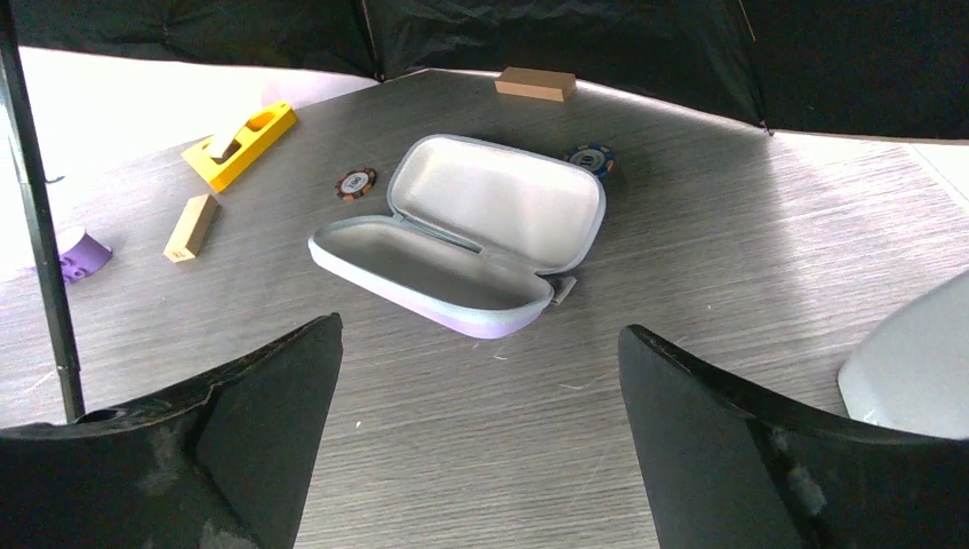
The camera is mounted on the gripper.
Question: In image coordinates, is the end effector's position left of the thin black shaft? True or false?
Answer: false

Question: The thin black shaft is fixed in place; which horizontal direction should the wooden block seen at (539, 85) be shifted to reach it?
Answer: left

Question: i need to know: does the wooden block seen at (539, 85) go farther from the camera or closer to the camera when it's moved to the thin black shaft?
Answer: closer

